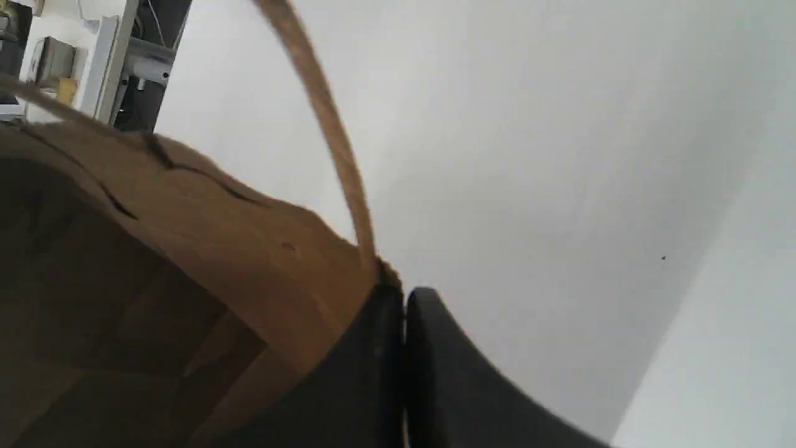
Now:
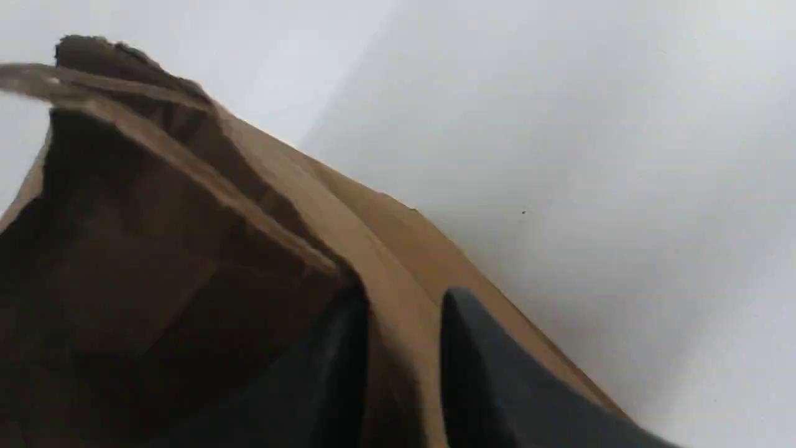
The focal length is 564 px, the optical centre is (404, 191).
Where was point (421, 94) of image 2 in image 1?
[522, 141]
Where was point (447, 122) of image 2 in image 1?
[554, 167]
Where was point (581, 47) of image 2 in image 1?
[693, 50]
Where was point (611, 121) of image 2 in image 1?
[750, 131]
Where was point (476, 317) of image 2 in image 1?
on the gripper
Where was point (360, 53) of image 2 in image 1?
[455, 111]
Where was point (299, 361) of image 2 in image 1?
on the gripper
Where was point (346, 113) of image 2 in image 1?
[452, 176]
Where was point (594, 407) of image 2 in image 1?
on the gripper
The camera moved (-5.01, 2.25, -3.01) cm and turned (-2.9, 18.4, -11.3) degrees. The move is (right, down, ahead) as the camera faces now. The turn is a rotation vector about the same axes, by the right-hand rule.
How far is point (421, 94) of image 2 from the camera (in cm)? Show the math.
In image 1: (522, 141)
Lens distortion: small
With the camera's turn undone = (522, 141) rotated by (2.9, -18.4, 11.3) degrees = (350, 119)
Parallax in x = 350 - 421 = -71 px
Pixels from centre = 350 - 404 = -54 px
Depth = (focal length × move right - pixels from centre × move ahead) / parallax = (564 × (-5.01) - (-54) × (-3.01)) / (-71) = (-2825.64 - 162.54) / (-71) = -2988.18 / (-71) = 42.1 cm
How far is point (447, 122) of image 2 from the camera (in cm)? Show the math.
In image 1: (554, 167)
Lens distortion: small
With the camera's turn undone = (554, 167) rotated by (2.9, -18.4, 11.3) degrees = (375, 151)
Parallax in x = 375 - 447 = -72 px
Pixels from centre = 375 - 404 = -29 px
Depth = (focal length × move right - pixels from centre × move ahead) / parallax = (564 × (-5.01) - (-29) × (-3.01)) / (-72) = (-2825.64 - 87.29) / (-72) = -2912.93 / (-72) = 40.5 cm
